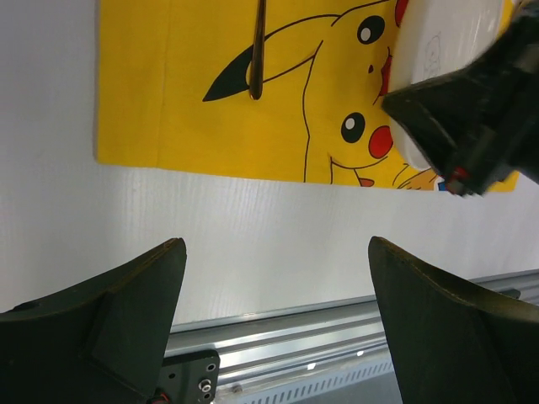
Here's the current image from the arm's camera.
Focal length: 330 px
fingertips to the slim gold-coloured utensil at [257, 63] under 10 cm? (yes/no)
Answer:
No
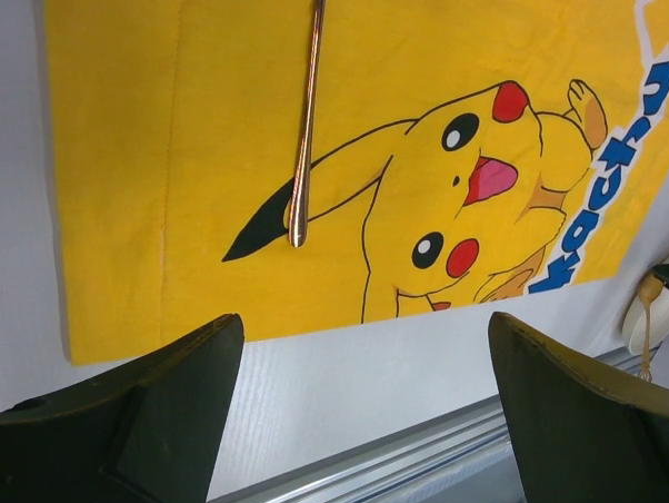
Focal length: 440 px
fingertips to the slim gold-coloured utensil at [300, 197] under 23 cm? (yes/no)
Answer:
Yes
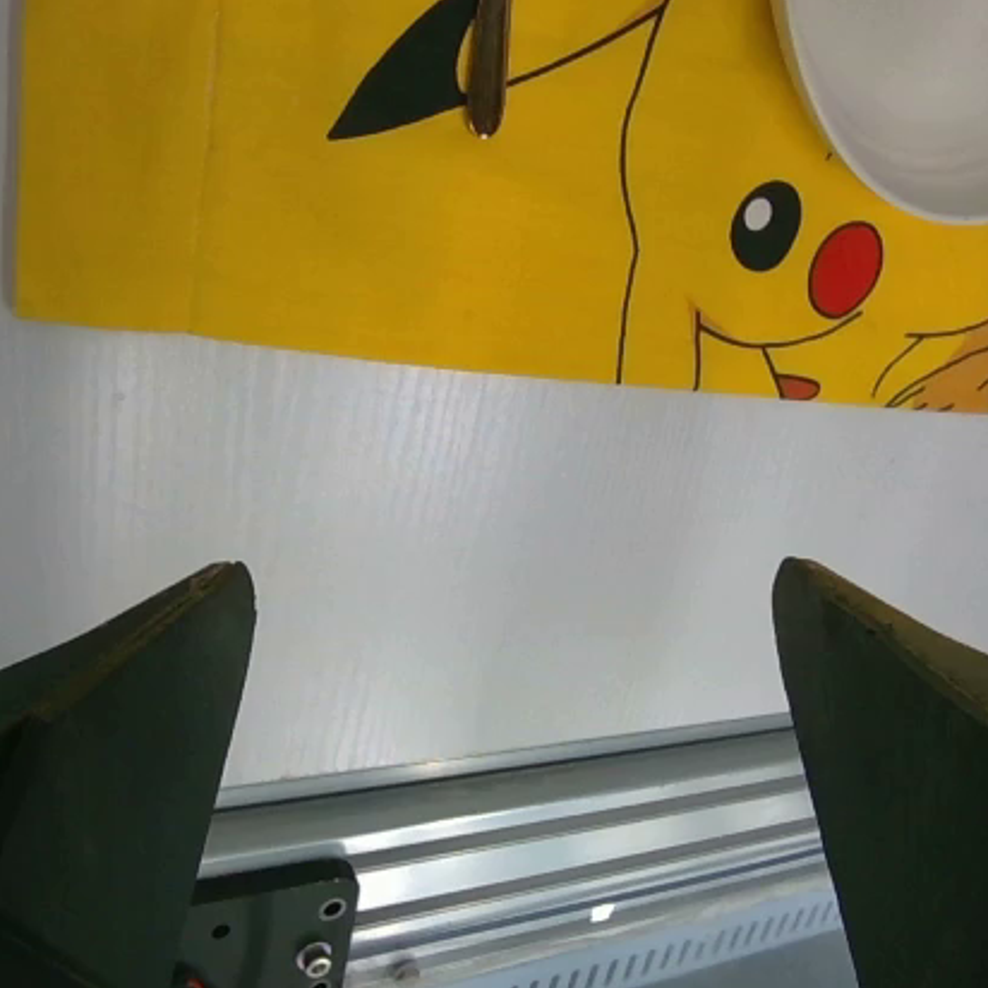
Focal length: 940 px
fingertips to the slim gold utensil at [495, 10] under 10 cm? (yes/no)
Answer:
No
